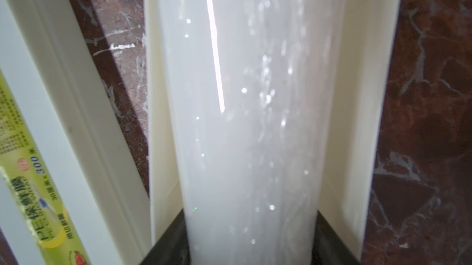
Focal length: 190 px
Gripper vs the yellow-green label in the camera picture: move up or move down to point straight at it?
=> Should be down.
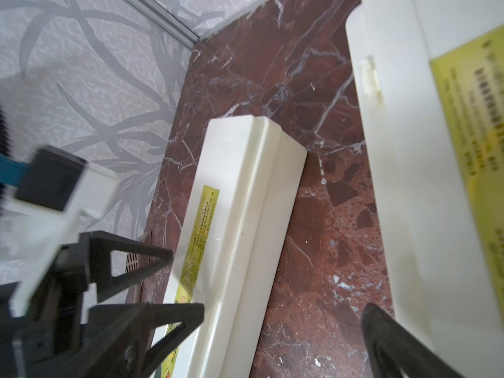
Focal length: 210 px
Gripper vs the yellow-green label at [496, 77] in the camera picture: move up or move down to point straight at it?
=> Should be up.
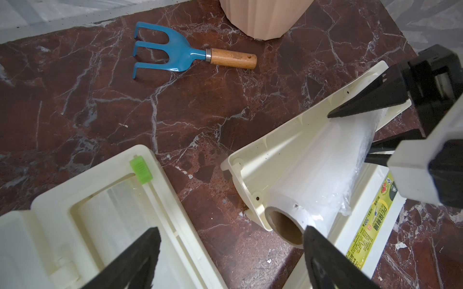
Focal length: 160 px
Gripper vs the wooden handle in the camera picture: move up or move down to point straight at it?
=> Should be up.
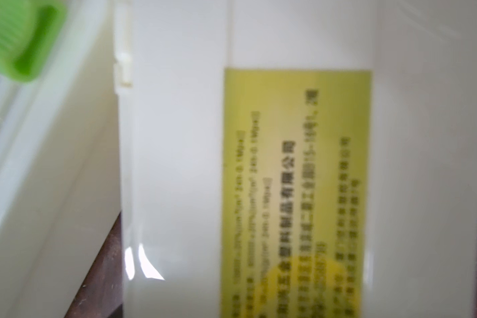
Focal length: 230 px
Gripper vs the green slider in the camera picture: move up or move down to point straight at it?
=> Should be up.
